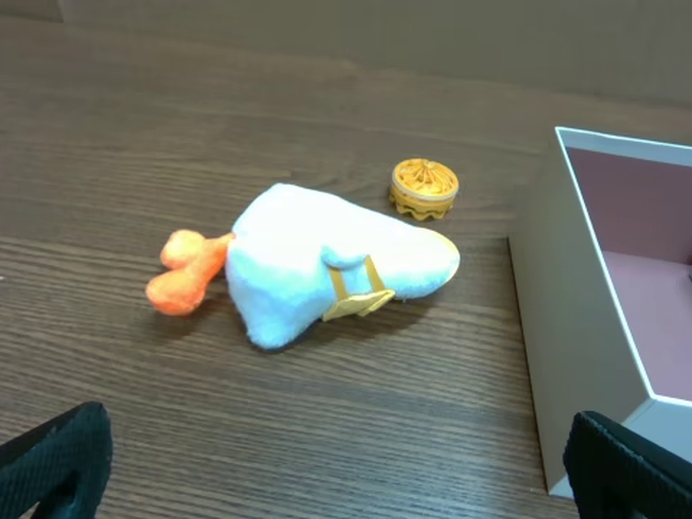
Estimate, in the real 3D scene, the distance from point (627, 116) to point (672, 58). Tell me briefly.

Best guess: 8.1 centimetres.

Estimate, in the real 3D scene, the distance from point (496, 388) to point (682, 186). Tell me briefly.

Best guess: 19.8 centimetres.

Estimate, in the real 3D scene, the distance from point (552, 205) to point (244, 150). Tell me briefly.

Best guess: 25.9 centimetres.

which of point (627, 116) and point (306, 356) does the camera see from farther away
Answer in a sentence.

Point (627, 116) is further away.

